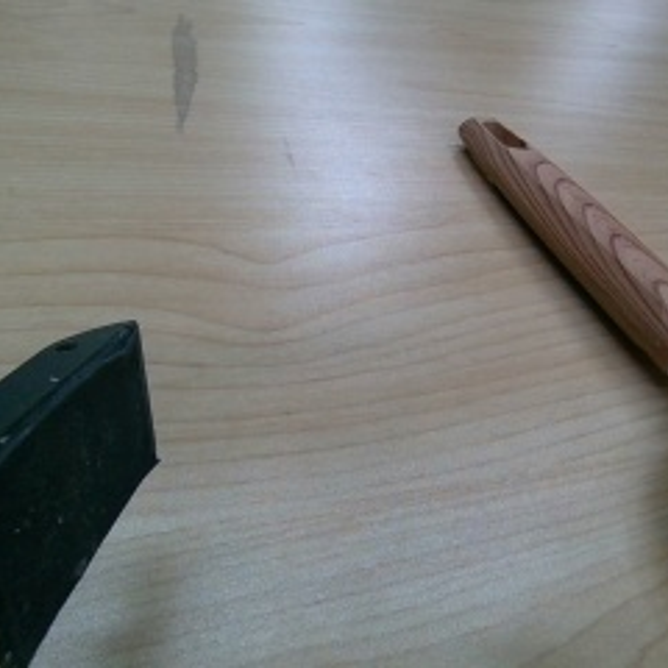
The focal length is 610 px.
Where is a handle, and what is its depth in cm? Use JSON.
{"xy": [655, 307], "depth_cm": 15.8}
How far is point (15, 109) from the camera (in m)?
0.19
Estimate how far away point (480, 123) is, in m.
0.22
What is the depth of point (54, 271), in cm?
15.2
